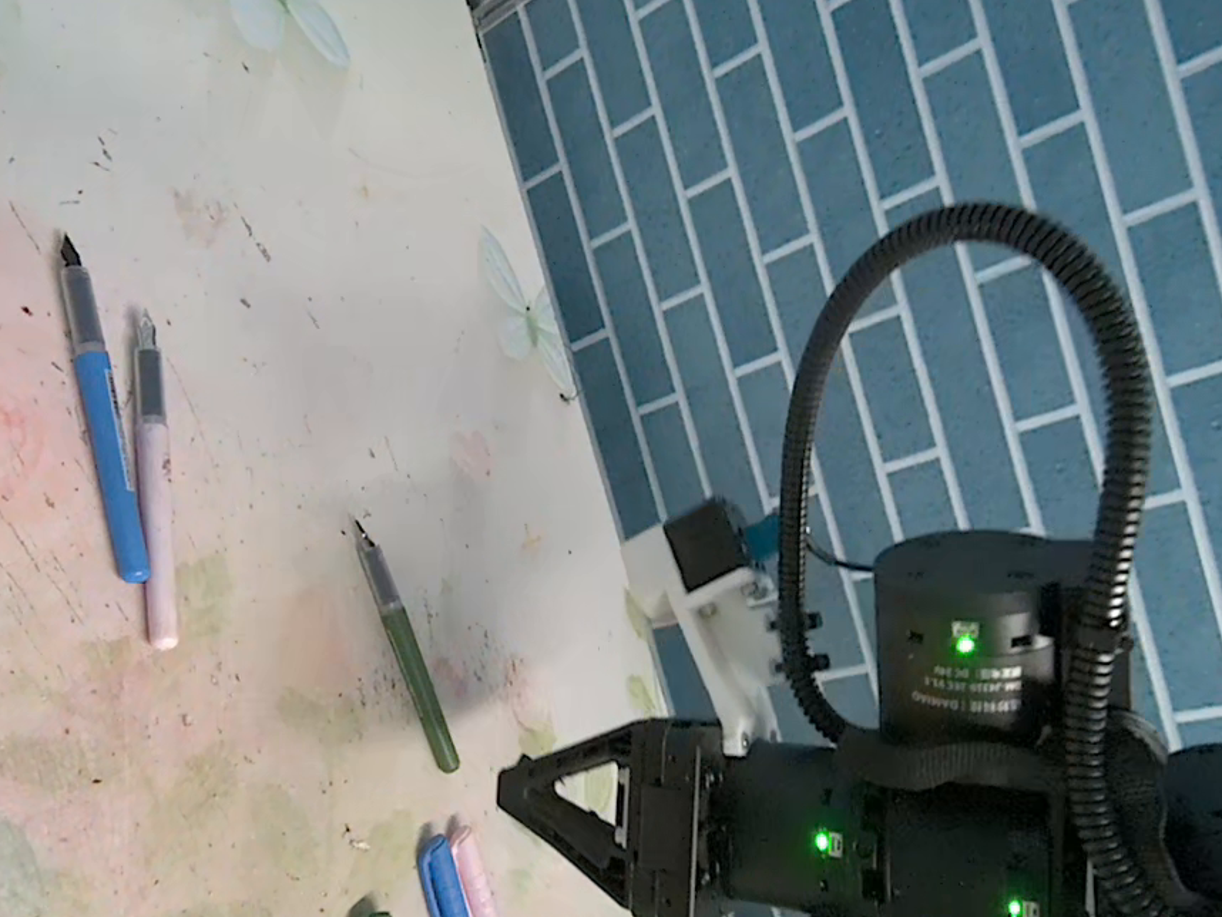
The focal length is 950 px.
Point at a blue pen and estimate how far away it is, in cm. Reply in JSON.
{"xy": [73, 275], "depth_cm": 35.3}
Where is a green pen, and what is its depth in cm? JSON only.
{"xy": [376, 573], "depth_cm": 45.9}
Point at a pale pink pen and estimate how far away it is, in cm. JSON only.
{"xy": [462, 833], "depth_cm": 46.8}
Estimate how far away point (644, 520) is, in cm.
75.3
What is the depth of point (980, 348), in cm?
61.0
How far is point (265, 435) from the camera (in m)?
0.424
